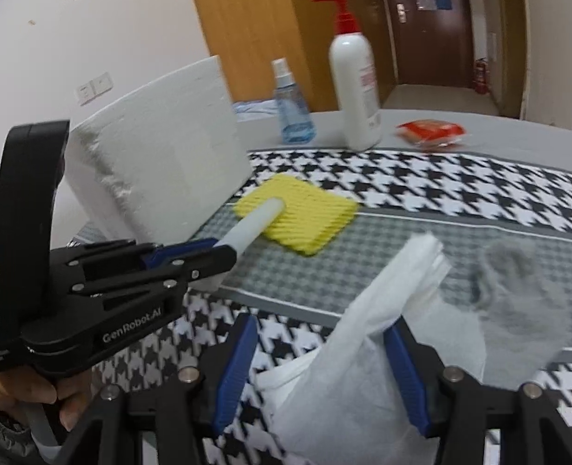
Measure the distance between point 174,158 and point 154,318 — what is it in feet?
0.59

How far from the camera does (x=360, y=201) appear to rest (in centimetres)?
26.0

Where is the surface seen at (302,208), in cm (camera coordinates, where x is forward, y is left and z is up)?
(25.0, -1.4, 2.1)

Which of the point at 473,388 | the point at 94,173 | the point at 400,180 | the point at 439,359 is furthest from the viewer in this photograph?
the point at 400,180

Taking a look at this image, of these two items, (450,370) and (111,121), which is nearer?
(450,370)

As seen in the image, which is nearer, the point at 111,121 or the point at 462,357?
the point at 462,357

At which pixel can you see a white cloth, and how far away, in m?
(357, 371), 0.111 m

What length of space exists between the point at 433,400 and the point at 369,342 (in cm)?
5.3

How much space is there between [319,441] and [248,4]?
1.63 metres

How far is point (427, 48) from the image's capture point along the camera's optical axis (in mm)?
2651

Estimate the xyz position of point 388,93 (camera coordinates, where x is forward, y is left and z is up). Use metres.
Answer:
(2.796, -1.106, 1.586)

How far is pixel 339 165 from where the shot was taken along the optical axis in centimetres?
32.2

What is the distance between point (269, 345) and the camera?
17.3 centimetres

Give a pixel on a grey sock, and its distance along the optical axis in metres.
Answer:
(520,297), 0.132 metres

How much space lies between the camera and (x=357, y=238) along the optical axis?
224 millimetres

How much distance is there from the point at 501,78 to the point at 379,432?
2990mm

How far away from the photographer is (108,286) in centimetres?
12.3

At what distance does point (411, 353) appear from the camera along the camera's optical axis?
0.08 meters

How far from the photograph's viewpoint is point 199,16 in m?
1.25
